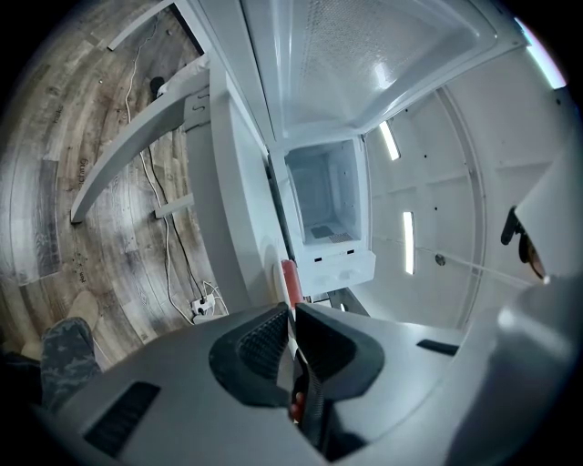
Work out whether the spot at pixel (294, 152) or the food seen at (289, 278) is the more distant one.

Looks like the spot at pixel (294, 152).

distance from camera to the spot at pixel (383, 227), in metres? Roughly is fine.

Roughly 4.01 metres from the viewpoint.

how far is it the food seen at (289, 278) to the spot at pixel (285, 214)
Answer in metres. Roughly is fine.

0.21 metres or so.

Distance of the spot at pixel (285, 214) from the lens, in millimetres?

That's 343 millimetres.

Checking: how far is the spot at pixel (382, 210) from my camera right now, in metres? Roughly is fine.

Roughly 3.93 metres from the viewpoint.

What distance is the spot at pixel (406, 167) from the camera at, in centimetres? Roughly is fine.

256 centimetres from the camera.

